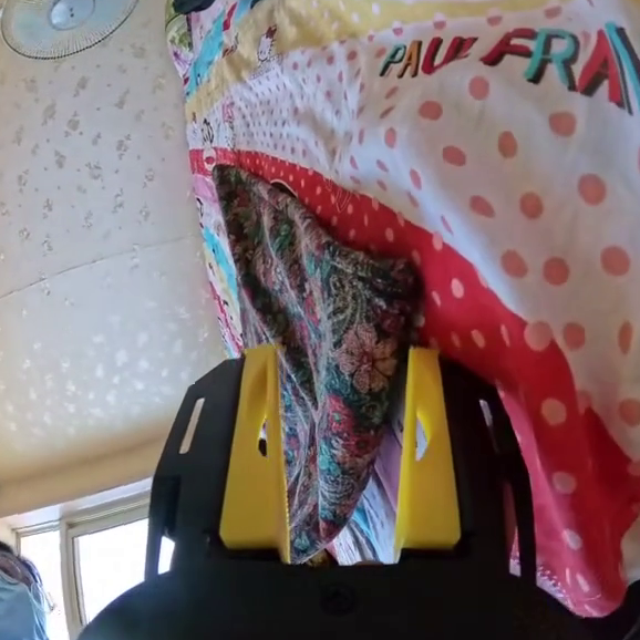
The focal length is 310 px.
Q: Give the depth of the spot at [94, 399] relative to the camera.
A: About 5.1 ft.
Q: How far is the spot at [165, 250] located from the spot at [94, 399]?
A: Around 3.3 ft.
Q: For this image, determine the depth of the spot at [282, 177].
A: That's 1.1 ft.
Q: what is distance of the spot at [165, 250] to the camera
A: Somewhere near 4.6 ft.
Q: What's the distance from my viewpoint to the spot at [74, 251]?
A: About 3.9 ft.
Q: Could you work out the distance between the spot at [143, 261] and the spot at [101, 297]?
A: It comes to 0.9 ft.
Q: Work out how far the spot at [101, 297] is from the camera's viewpoint.
A: 4.4 ft.
Q: How far away does the spot at [186, 257] sit from the point where this was shot?
A: It's roughly 4.8 ft from the lens.
